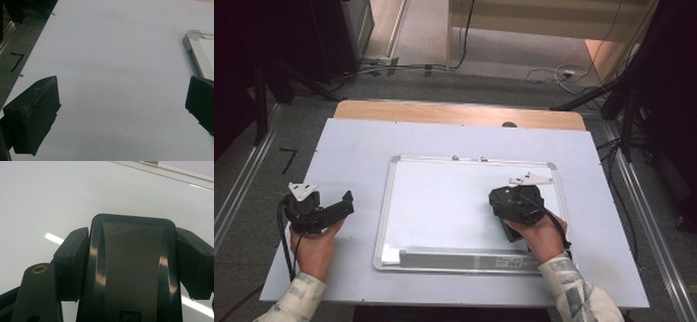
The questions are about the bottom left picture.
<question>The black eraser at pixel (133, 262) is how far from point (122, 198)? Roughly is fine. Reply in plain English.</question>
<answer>I'd say 11 cm.</answer>
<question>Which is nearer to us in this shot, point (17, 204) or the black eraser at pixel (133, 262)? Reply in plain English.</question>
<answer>The black eraser at pixel (133, 262) sits closer.</answer>
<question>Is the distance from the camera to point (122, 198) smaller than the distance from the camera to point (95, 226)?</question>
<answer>no</answer>
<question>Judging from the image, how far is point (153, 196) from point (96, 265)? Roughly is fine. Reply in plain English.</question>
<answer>Around 12 cm.</answer>
